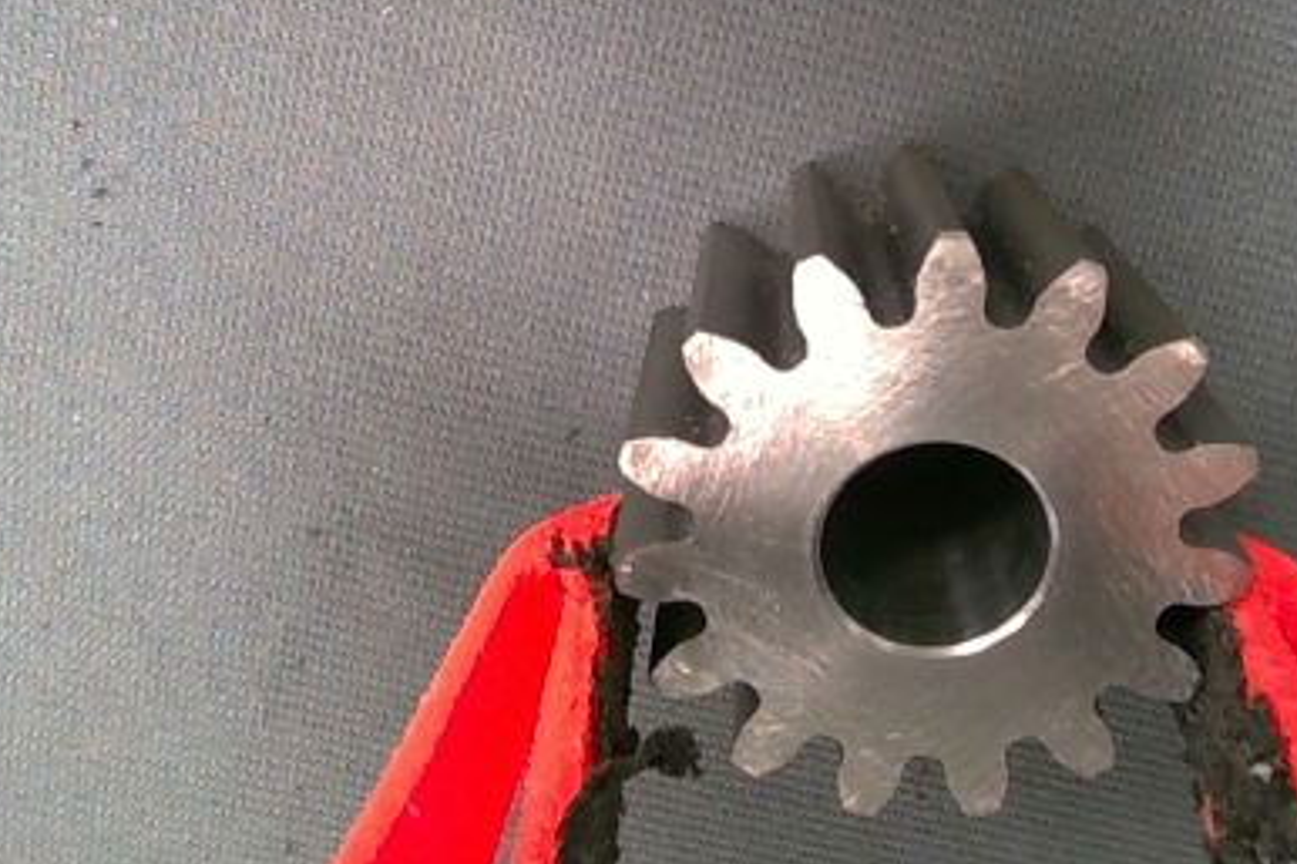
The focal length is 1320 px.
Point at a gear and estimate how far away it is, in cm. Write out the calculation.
Position in the image: (959, 586)
Endpoints: (699, 695), (1140, 286)
Size in the image = sqrt((1140 - 699)^2 + (695 - 286)^2) = 601 px
True size ≈ 3.9 cm
Distance = focal length * true size / size in the image = 1320 * 3.9 / 601 = 8.6 cm
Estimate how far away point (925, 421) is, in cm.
7.8
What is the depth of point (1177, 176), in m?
0.107
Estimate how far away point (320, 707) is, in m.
0.119
